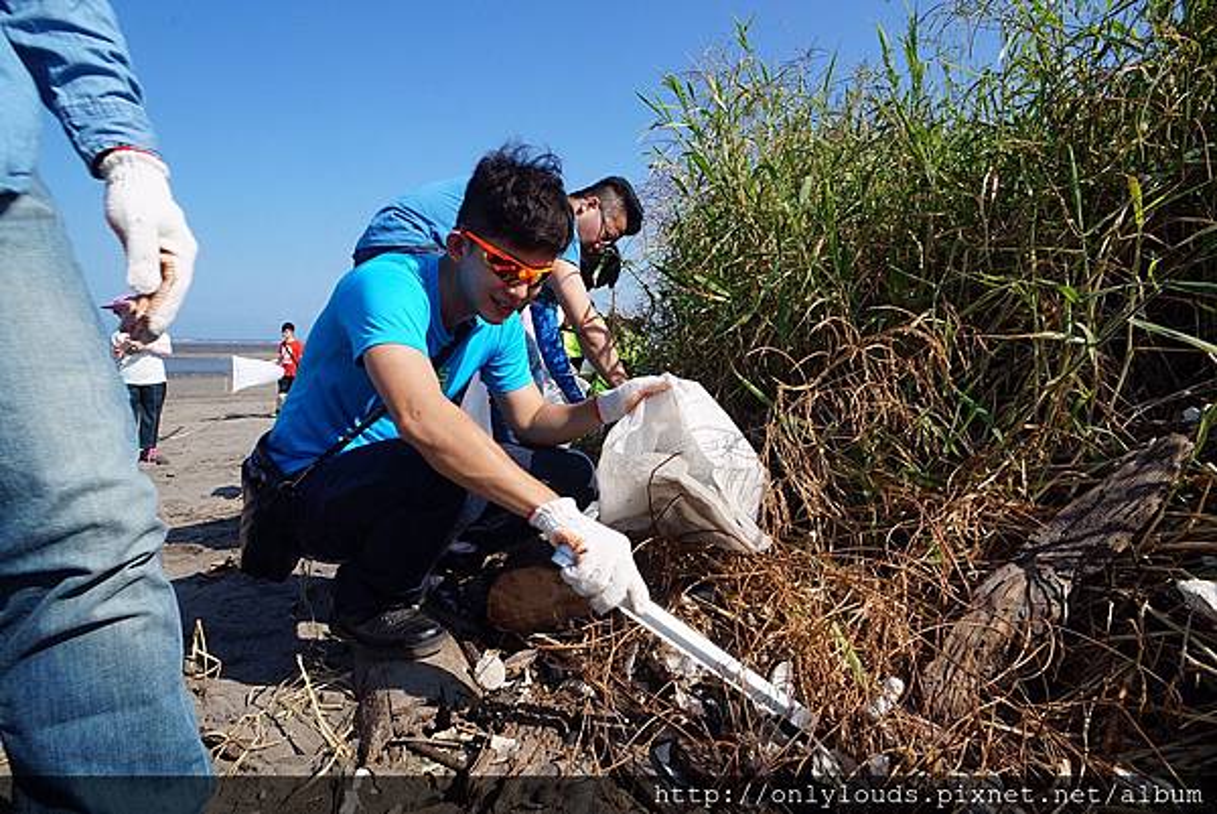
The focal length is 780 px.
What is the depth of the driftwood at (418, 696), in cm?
169.5
